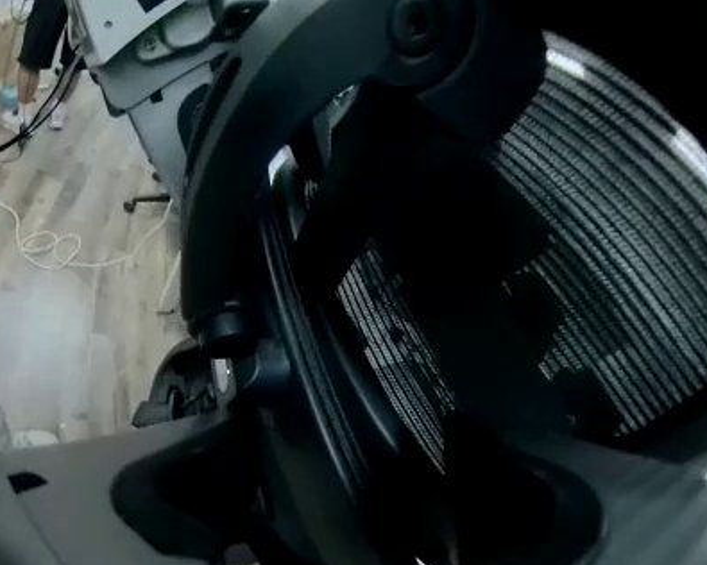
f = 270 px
How much distance separates the camera from point (145, 126)? Roughly is fine.
4 in
What's the distance between point (111, 267) and point (144, 163)? Roughly is fine.
37 in
I'd like the distance from the camera to point (144, 163). Roughly is fine.
57 in
Work out how far point (151, 95) is from the camera's viewpoint. Roughly is fine.
4 in
Where along the depth axis is point (111, 267), counting from the camera? Roughly is fine.
38 in
Checking: how far is point (108, 324) from point (145, 126)? Roughly is fine.
45 in
Estimate depth: point (120, 156). Roughly is fine.
53 in
